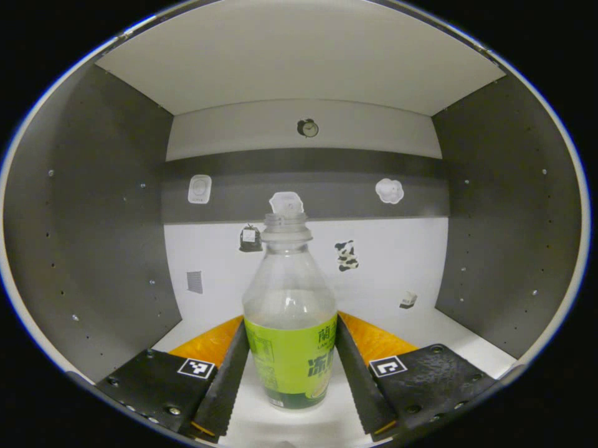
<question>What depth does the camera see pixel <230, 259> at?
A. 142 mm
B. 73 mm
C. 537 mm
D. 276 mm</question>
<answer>D</answer>
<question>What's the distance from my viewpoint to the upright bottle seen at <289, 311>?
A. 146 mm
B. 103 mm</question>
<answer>B</answer>
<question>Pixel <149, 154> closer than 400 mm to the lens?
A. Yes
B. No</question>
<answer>A</answer>
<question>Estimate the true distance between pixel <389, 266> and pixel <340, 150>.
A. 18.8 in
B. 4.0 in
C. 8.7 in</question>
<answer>C</answer>
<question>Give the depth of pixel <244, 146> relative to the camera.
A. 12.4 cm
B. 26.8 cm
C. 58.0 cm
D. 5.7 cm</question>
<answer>B</answer>
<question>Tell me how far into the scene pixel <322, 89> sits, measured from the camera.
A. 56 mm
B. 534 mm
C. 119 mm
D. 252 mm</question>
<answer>D</answer>
